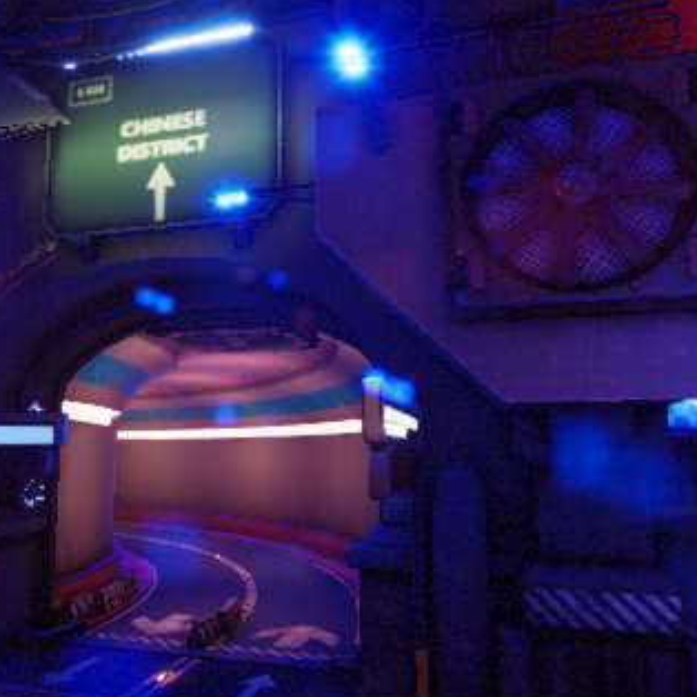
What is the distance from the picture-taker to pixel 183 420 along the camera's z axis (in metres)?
61.7

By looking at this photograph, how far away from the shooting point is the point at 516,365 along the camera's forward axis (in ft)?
43.8

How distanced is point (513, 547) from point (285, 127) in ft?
41.1

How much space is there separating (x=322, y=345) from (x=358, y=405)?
23.9 feet

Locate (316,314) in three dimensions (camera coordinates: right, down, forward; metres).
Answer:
(-1.14, -1.08, 22.15)

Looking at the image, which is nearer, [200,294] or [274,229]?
[274,229]

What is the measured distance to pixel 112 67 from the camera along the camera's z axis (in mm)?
21186

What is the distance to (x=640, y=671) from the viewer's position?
561 inches

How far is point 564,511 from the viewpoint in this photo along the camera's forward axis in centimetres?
1565

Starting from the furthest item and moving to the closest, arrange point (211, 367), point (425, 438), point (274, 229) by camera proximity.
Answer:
point (211, 367), point (274, 229), point (425, 438)

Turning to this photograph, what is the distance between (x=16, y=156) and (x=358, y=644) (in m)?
19.9

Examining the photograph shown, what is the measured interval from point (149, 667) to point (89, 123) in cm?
1678

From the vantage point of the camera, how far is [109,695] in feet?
60.5

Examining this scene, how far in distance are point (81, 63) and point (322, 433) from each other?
32.5 metres

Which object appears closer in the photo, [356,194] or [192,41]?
[356,194]

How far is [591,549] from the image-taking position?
15452mm

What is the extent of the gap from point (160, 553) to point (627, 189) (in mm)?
39864

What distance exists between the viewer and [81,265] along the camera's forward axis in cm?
2114

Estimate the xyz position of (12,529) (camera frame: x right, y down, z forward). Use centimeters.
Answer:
(-1123, 601, 2237)

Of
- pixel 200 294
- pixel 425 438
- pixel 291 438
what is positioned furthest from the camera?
pixel 291 438

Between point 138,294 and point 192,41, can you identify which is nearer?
point 192,41

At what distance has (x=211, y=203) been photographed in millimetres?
19858

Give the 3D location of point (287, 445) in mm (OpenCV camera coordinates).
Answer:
(-4839, 7135, 52641)
